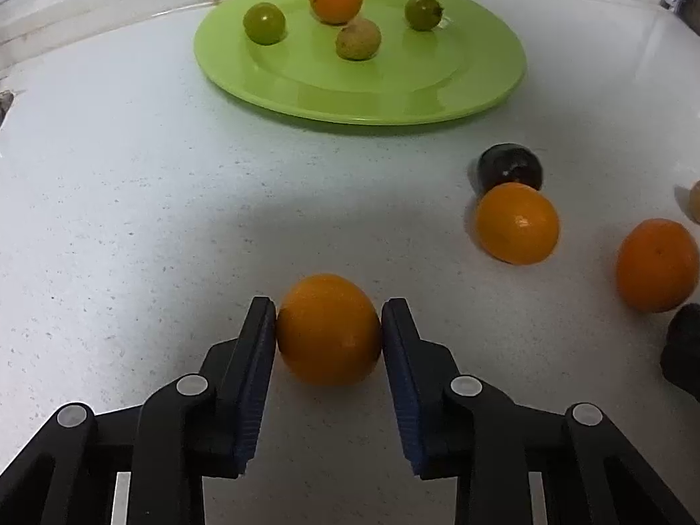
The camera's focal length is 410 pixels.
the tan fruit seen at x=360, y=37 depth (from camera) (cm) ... 23.3
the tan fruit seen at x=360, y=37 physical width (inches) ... 1.0
